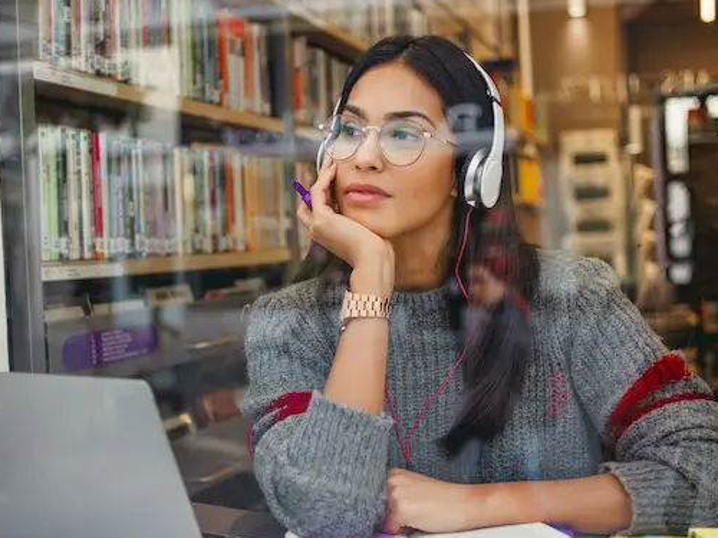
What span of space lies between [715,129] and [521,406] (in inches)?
22.1

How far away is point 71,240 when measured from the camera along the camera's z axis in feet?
5.24

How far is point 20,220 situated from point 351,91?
2.10 feet

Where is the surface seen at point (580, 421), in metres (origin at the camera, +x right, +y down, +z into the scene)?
(0.30, 0.21, 1.21)

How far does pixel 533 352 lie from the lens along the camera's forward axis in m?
1.22

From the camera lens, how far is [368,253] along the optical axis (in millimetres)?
1121

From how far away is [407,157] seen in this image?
1.17m

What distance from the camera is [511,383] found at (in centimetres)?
122

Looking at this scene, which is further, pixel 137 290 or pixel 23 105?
pixel 137 290

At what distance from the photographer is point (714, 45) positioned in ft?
4.67

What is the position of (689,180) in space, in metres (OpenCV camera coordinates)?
(0.51, -0.14, 1.34)

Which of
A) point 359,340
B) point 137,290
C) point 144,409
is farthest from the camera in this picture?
point 137,290

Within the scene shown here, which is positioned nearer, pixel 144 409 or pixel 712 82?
pixel 144 409

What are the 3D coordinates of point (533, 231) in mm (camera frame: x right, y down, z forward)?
(277, -59, 1392)

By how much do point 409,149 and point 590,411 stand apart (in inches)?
16.8

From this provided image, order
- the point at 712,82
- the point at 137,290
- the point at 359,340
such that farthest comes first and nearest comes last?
the point at 137,290
the point at 712,82
the point at 359,340

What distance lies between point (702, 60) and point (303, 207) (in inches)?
27.7

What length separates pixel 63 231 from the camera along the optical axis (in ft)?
5.17

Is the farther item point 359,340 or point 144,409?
point 359,340

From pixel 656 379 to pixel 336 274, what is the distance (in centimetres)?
45

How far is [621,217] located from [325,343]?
0.52 m

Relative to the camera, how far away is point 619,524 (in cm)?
98

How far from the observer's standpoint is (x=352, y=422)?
1.01 meters
